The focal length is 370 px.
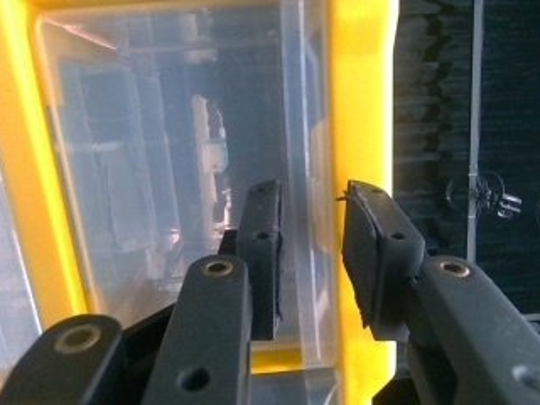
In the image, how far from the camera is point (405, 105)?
1961 millimetres

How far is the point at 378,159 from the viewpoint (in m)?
0.094

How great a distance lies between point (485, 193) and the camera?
75.42 inches

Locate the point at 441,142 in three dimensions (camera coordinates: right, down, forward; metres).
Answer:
(0.941, -0.329, 1.973)

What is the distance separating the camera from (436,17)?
191.5cm

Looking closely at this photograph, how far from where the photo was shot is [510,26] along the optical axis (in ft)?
6.221

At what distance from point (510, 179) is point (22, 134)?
2334 mm

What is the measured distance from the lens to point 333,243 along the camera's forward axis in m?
0.100

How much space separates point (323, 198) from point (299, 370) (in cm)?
5.6

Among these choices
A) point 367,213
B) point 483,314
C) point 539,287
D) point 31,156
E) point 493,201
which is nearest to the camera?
point 483,314

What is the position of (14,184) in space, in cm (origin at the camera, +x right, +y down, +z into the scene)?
(-7.1, -0.5, 10.4)

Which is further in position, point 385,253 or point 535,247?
point 535,247

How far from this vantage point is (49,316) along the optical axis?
10.2 cm

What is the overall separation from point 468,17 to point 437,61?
0.913 feet

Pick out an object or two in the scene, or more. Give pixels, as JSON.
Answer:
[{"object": "clear lip", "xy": [307, 127]}]

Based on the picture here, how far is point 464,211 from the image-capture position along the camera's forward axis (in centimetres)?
201.4

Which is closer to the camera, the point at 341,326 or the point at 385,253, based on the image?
the point at 385,253

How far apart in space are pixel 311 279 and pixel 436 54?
7.173 feet
